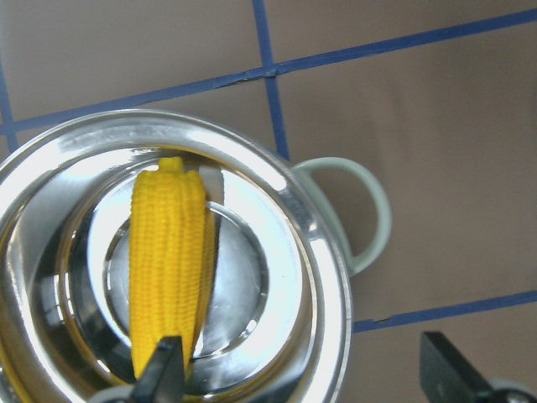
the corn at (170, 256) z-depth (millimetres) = 260
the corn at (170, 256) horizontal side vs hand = left
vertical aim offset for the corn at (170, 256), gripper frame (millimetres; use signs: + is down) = -12
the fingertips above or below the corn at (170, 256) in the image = below
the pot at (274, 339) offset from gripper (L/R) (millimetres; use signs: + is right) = -10
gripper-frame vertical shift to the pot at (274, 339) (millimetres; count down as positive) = 59
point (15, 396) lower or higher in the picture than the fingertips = lower
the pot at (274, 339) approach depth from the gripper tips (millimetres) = 128
